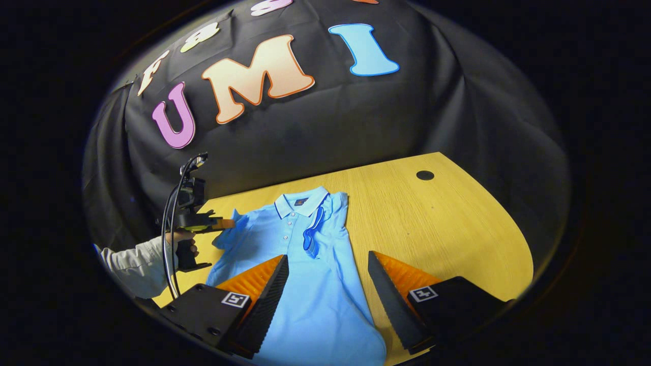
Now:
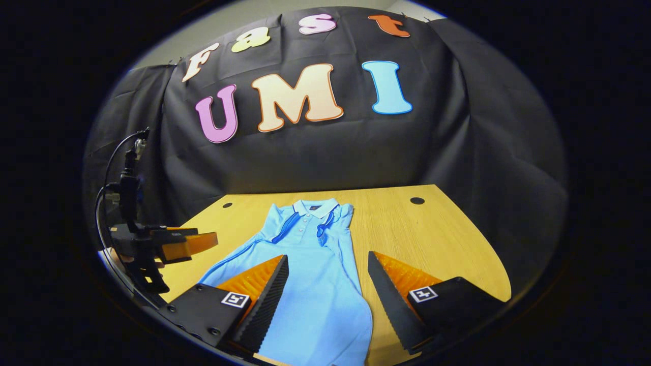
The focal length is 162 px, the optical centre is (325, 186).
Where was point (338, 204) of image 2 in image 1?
[329, 193]
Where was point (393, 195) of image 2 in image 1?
[394, 171]
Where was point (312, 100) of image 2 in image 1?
[273, 75]
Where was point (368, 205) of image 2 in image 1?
[365, 188]
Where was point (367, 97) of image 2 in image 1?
[342, 60]
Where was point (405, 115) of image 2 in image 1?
[392, 75]
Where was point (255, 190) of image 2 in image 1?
[234, 190]
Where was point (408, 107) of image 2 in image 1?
[393, 66]
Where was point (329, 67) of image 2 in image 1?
[289, 37]
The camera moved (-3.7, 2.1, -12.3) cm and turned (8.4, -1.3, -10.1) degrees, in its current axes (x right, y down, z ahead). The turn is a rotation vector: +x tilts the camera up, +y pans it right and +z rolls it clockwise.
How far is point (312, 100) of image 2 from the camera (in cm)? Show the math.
Match in image 1: (273, 75)
Lens distortion: too large to triangulate
Depth ≈ 55.0 cm
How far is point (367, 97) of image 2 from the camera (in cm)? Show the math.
Match in image 1: (342, 60)
Lens distortion: too large to triangulate
Depth ≈ 53.2 cm
